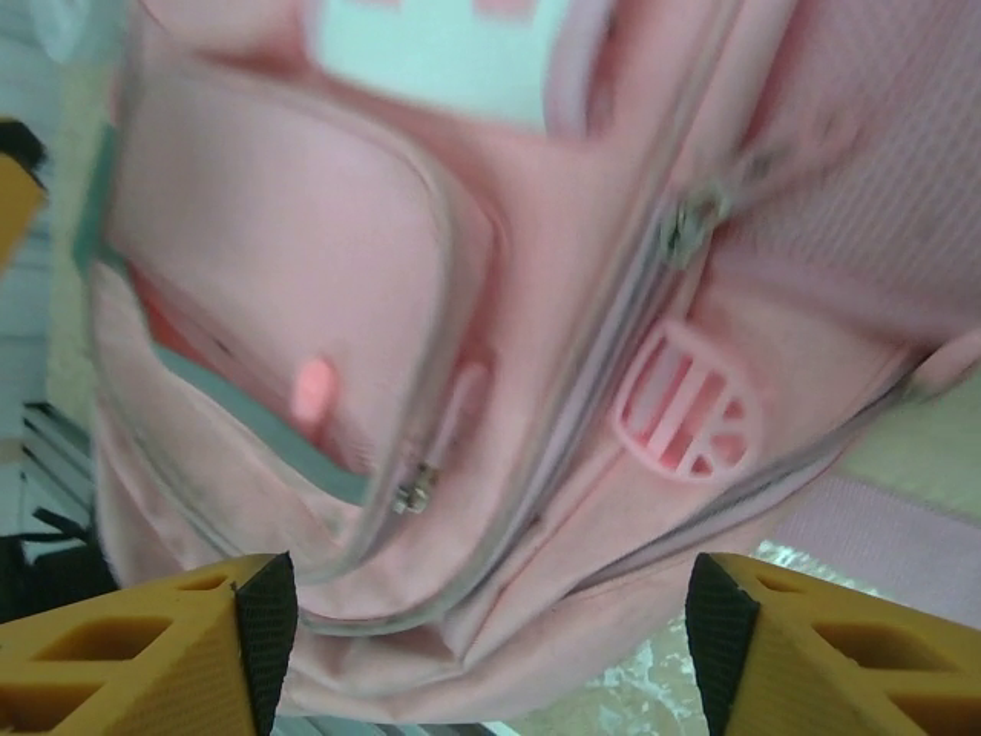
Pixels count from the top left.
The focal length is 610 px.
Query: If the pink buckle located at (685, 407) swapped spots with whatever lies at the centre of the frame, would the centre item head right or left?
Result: right
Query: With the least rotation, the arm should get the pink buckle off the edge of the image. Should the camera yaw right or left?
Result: left
